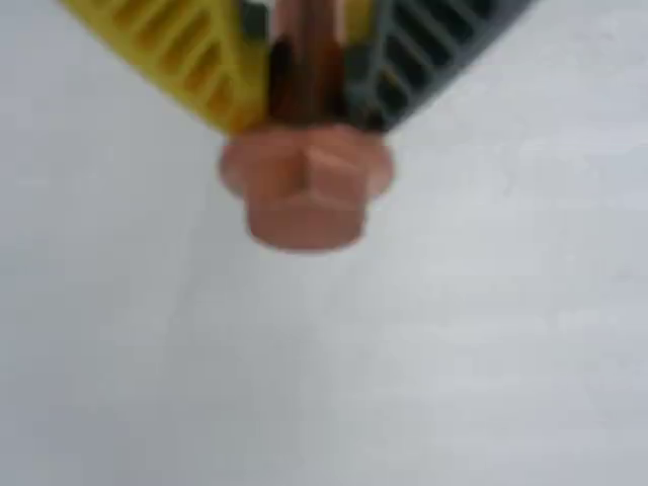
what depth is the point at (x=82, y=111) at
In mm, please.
I'd say 215 millimeters.
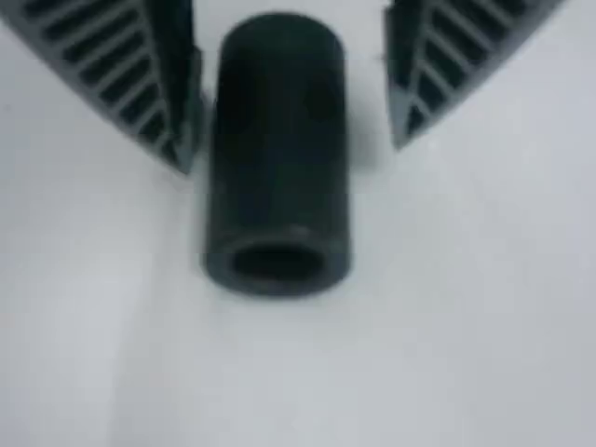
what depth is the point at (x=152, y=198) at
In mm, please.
I'd say 133 millimeters.
